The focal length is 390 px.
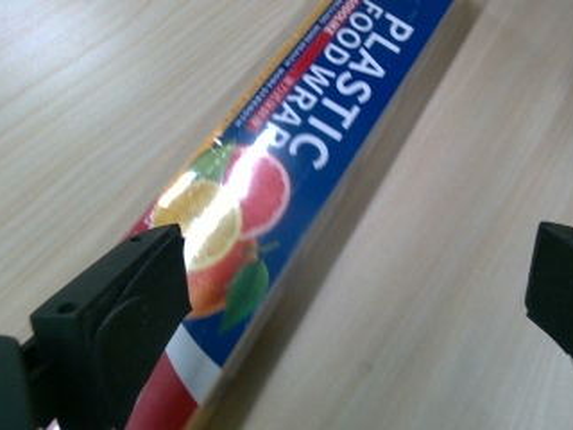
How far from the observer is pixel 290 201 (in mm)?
146

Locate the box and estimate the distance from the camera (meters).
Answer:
[298, 153], 0.152 meters

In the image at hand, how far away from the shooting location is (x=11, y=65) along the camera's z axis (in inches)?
8.54

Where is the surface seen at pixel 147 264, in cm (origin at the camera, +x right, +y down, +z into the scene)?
(-2.7, 1.0, 7.8)

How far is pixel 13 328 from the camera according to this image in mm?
170

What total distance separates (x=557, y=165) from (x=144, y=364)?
0.727ft

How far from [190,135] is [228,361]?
4.69 inches

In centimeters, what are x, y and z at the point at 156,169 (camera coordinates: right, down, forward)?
(-6.3, -2.2, 19.7)

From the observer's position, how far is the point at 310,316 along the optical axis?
0.171m

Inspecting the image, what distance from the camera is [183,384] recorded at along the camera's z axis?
119mm

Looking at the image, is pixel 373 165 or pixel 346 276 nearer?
pixel 346 276

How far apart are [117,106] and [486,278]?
0.204m

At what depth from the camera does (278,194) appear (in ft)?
0.479

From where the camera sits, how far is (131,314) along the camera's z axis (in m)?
0.071

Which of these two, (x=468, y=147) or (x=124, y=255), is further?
(x=468, y=147)

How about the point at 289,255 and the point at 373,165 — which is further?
the point at 373,165

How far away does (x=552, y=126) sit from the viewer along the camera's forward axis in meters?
0.208

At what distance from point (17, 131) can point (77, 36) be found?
6.4 cm
